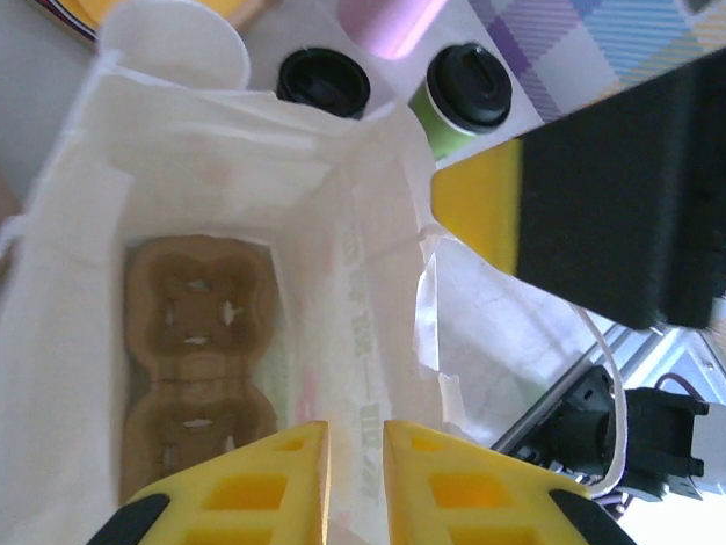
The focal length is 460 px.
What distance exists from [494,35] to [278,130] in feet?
1.946

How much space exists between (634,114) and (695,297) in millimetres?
45

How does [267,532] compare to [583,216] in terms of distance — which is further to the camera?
[583,216]

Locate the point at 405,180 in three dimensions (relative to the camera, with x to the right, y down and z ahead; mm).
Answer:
(19, -42, 209)

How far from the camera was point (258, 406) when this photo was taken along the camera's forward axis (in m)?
0.347

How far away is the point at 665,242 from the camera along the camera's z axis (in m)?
0.101

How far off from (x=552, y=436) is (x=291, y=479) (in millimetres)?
482

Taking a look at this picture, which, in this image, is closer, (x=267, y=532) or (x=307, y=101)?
(x=267, y=532)

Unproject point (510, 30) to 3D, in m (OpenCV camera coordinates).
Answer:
(0.215, -0.352, 0.662)

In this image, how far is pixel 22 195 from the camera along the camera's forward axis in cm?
34.8

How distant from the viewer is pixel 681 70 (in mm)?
92

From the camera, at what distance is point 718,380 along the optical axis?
633mm

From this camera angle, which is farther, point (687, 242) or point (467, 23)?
point (467, 23)

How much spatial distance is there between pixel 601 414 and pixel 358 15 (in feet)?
1.590

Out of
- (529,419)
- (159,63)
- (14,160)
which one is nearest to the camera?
(159,63)

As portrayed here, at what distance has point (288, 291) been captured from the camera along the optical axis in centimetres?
35.2

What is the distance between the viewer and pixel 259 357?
14.01 inches

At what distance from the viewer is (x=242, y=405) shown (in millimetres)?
353

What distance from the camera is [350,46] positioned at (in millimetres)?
518

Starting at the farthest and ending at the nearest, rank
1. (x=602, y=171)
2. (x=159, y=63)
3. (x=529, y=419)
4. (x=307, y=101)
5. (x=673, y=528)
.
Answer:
(x=673, y=528), (x=529, y=419), (x=307, y=101), (x=159, y=63), (x=602, y=171)

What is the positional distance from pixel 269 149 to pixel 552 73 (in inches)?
22.05

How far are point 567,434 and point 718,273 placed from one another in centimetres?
41.1

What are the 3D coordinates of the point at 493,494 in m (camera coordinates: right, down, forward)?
(0.020, 0.033, 0.068)
